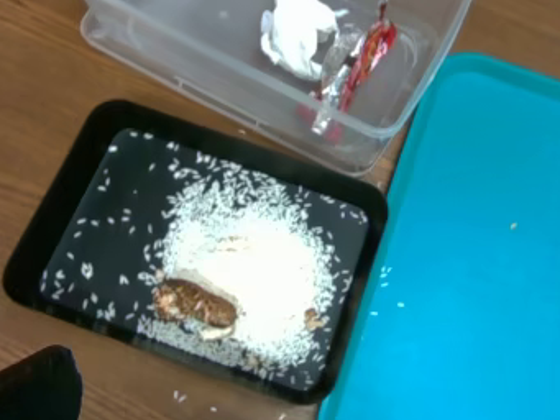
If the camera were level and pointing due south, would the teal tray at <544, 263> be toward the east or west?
west
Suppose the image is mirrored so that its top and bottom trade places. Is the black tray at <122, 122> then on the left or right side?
left
